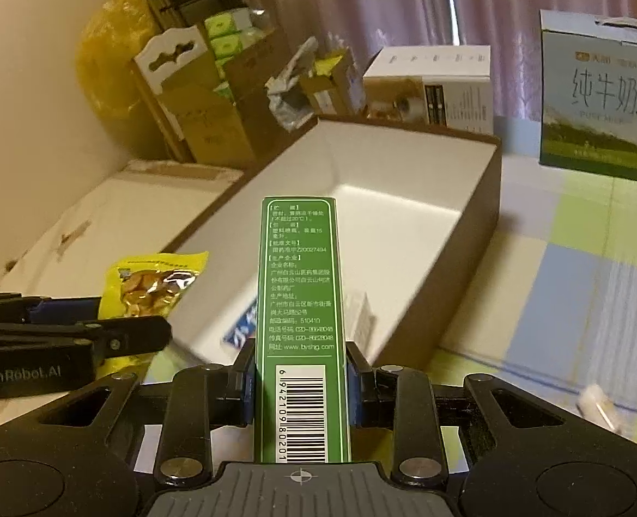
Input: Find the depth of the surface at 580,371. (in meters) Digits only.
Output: 0.289
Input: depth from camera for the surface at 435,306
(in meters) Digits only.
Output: 0.305
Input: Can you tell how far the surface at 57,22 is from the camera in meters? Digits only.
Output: 1.040
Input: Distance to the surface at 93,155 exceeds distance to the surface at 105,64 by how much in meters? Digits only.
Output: 0.234
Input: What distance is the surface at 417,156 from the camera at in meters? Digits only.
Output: 0.428
